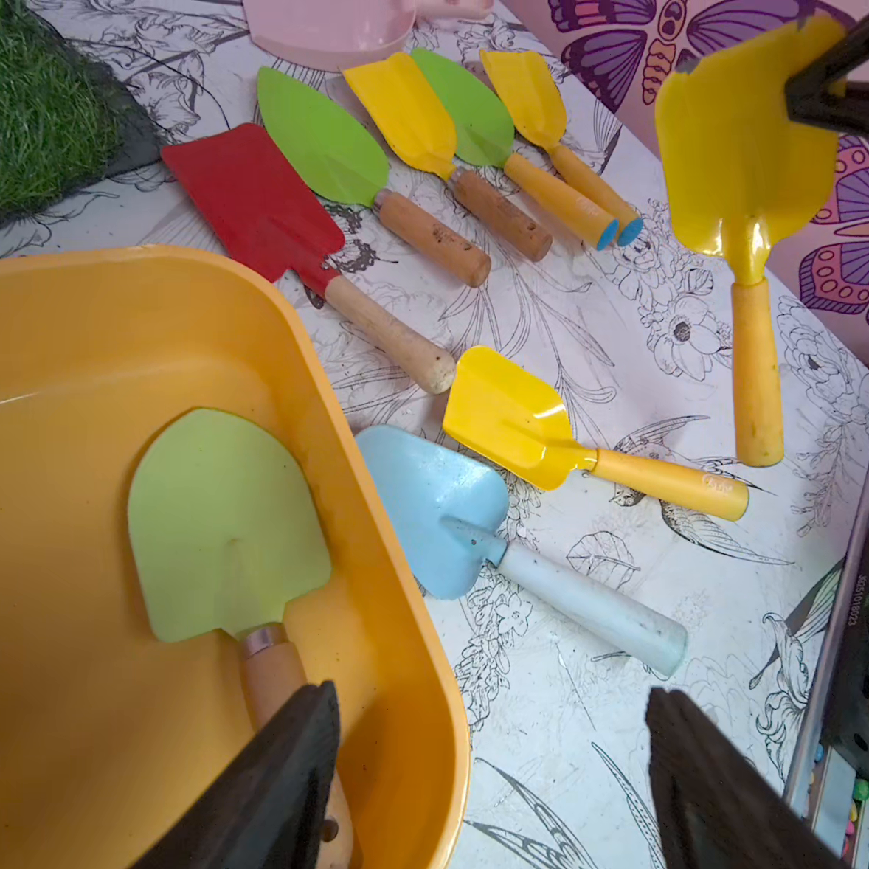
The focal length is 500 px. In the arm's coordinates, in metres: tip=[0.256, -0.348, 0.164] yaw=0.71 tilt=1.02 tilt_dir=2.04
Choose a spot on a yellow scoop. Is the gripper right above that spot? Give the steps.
Yellow scoop: at (513, 417)
Where the gripper would land: (373, 722)
Gap right in the image ≈ 0.061 m
Gap up in the image ≈ 0.147 m
Image right, in the arm's axes = (cos(yaw), sin(yaw)) = (cos(0.71), sin(0.71)) = (0.758, 0.652)
Image up, in the arm's axes = (-sin(yaw), cos(yaw)) = (-0.652, 0.758)
Move = gap right × image right + gap up × image up = 0.061 × (0.758, 0.652) + 0.147 × (-0.652, 0.758) = (-0.050, 0.151) m
Target = tip + move = (0.256, -0.348) + (-0.050, 0.151) = (0.206, -0.197) m
Distance to move = √((-0.050)² + 0.151²) = 0.159 m
Lined up (within 0.02 m)? 0.159 ≥ 0.02, so no
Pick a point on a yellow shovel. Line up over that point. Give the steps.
Yellow shovel: at (743, 154)
Where the gripper would land: (373, 722)
Gap right in the image ≈ 0.104 m
Gap up in the image ≈ 0.195 m
Image right, in the arm's axes = (cos(yaw), sin(yaw)) = (cos(0.71), sin(0.71)) = (0.758, 0.652)
Image up, in the arm's axes = (-sin(yaw), cos(yaw)) = (-0.652, 0.758)
Move = gap right × image right + gap up × image up = 0.104 × (0.758, 0.652) + 0.195 × (-0.652, 0.758) = (-0.048, 0.216) m
Target = tip + move = (0.256, -0.348) + (-0.048, 0.216) = (0.208, -0.132) m
Distance to move = √((-0.048)² + 0.216²) = 0.221 m
Already lined up (within 0.02 m)? 0.221 ≥ 0.02, so no
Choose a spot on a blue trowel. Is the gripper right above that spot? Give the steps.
Blue trowel: at (430, 513)
Where the gripper would land: (373, 722)
Gap right in the image ≈ 0.019 m
Gap up in the image ≈ 0.091 m
Image right, in the arm's axes = (cos(yaw), sin(yaw)) = (cos(0.71), sin(0.71)) = (0.758, 0.652)
Image up, in the arm's axes = (-sin(yaw), cos(yaw)) = (-0.652, 0.758)
Move = gap right × image right + gap up × image up = 0.019 × (0.758, 0.652) + 0.091 × (-0.652, 0.758) = (-0.045, 0.081) m
Target = tip + move = (0.256, -0.348) + (-0.045, 0.081) = (0.211, -0.267) m
Distance to move = √((-0.045)² + 0.081²) = 0.093 m
Lined up (within 0.02 m)? 0.093 ≥ 0.02, so no
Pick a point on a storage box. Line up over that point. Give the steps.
Storage box: at (1, 321)
Where the gripper would land: (373, 722)
Gap right in the image ≈ -0.160 m
Gap up in the image ≈ 0.123 m
Image right, in the arm's axes = (cos(yaw), sin(yaw)) = (cos(0.71), sin(0.71)) = (0.758, 0.652)
Image up, in the arm's axes = (-sin(yaw), cos(yaw)) = (-0.652, 0.758)
Move = gap right × image right + gap up × image up = -0.160 × (0.758, 0.652) + 0.123 × (-0.652, 0.758) = (-0.201, -0.011) m
Target = tip + move = (0.256, -0.348) + (-0.201, -0.011) = (0.055, -0.359) m
Distance to move = √((-0.201)² + (-0.011)²) = 0.201 m
Already lined up (within 0.02 m)? 0.201 ≥ 0.02, so no
